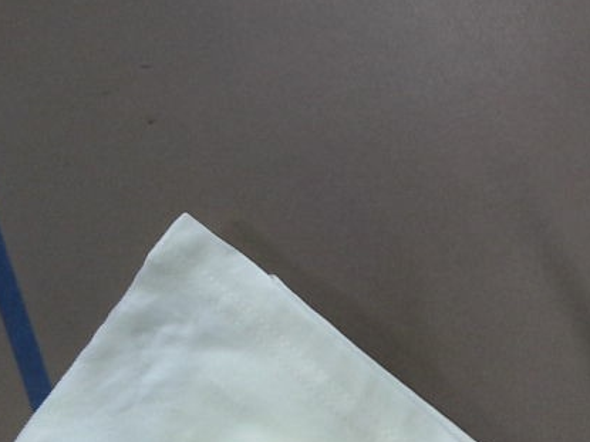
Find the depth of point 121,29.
252mm
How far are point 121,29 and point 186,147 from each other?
53mm
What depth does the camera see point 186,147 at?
243mm
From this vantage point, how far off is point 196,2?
248mm
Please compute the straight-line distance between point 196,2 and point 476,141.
115mm
